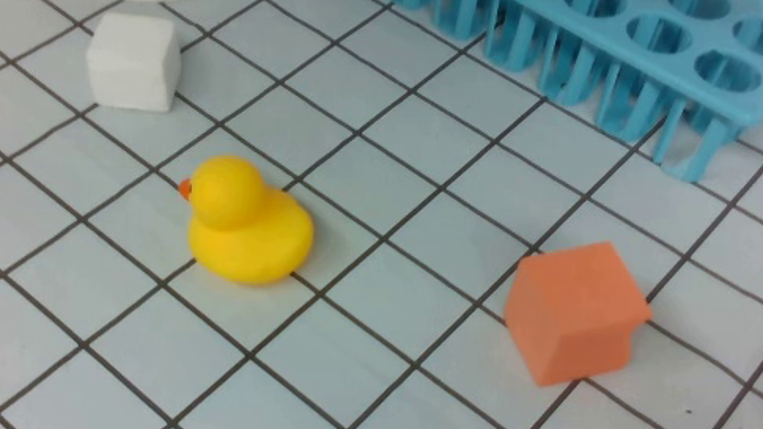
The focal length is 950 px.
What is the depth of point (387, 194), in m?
0.412
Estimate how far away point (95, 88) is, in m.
0.428
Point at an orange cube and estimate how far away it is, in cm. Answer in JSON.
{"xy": [575, 311], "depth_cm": 33.3}
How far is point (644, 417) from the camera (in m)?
0.350
